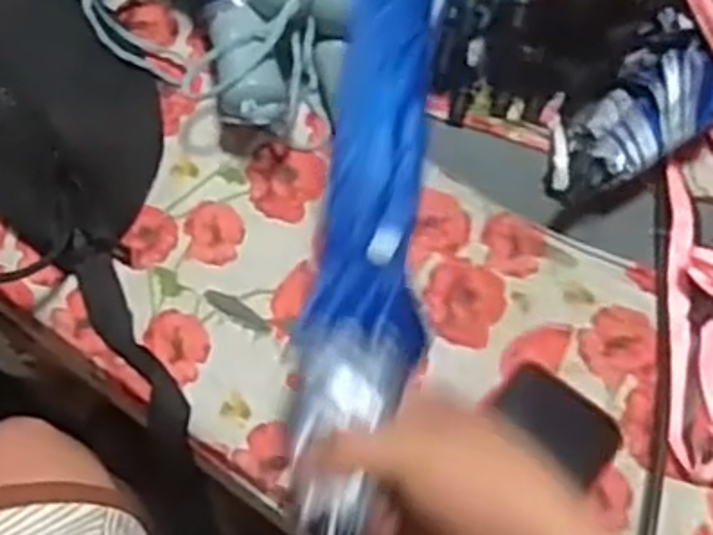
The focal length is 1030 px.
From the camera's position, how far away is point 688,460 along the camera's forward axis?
1.975 ft

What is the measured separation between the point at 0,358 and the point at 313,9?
0.78 m

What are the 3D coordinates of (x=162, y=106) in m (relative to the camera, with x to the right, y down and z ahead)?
(-0.122, -0.101, 0.636)

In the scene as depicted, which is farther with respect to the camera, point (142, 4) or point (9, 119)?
point (142, 4)

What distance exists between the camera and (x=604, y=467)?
1.960 ft

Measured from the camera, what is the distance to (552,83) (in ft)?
2.16

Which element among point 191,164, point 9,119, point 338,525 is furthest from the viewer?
point 191,164

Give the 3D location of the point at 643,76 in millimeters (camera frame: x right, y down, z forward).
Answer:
(171, -115, 629)

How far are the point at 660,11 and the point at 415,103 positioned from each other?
17.7 cm

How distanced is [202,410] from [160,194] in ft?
0.44

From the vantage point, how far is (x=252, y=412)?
0.58 metres

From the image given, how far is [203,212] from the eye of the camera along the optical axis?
619 mm

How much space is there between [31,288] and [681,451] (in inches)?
15.04

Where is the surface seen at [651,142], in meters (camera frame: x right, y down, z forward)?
(0.170, -0.073, 0.614)

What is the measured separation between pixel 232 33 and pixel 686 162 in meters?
0.30

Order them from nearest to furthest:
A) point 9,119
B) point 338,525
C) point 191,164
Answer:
point 338,525
point 9,119
point 191,164

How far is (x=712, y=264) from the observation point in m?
0.61

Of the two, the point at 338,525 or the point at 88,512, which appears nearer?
the point at 338,525

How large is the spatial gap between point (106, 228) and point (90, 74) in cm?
11.8

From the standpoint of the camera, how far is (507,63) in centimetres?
66.2

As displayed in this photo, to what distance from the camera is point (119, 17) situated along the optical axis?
2.151ft

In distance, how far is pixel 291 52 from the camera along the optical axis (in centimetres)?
59.9

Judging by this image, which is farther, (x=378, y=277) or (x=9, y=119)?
(x=9, y=119)
